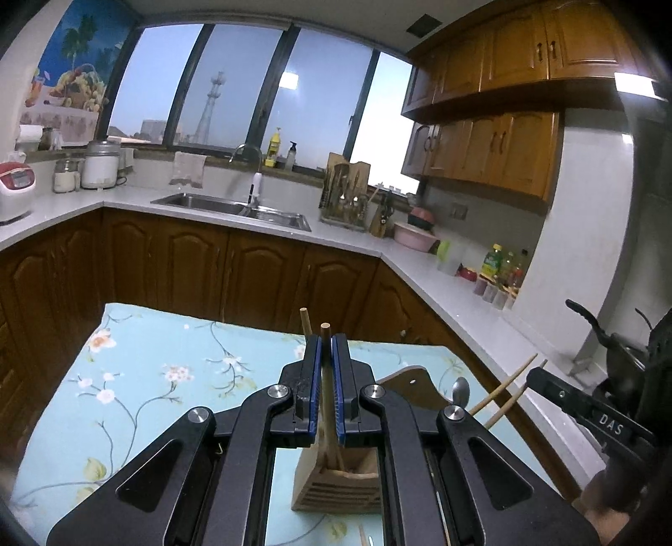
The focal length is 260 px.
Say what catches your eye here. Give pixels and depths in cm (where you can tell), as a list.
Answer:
- flowered blue tablecloth (160, 378): 30.4 cm
- sink (235, 208)
- white counter (441, 286)
- spoon (461, 389): 22.6 cm
- wooden chopstick (326, 378)
- slotted wooden utensil holder (336, 487): 16.5 cm

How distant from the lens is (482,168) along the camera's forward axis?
94.0cm

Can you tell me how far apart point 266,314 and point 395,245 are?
33.86 inches

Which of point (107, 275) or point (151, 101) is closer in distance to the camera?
point (107, 275)

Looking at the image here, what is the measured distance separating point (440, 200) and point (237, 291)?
1.48 metres

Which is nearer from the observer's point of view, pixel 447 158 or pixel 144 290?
pixel 144 290

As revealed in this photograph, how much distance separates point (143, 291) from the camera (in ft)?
3.64

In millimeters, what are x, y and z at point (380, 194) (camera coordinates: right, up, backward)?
(368, 524, -1584)

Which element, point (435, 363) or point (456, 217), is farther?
point (456, 217)

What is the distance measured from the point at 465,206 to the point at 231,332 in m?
1.54

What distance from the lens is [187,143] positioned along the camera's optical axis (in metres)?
1.49

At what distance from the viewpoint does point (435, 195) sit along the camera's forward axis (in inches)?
69.08

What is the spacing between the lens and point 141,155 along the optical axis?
1305 mm

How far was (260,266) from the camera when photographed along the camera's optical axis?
1172 millimetres

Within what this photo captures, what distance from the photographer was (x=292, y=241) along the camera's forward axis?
45.46 inches

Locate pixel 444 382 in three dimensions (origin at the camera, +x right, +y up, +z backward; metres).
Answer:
(0.255, -0.225, -0.474)

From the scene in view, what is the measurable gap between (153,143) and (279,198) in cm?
108.9

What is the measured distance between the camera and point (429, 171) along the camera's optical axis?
4.506 ft
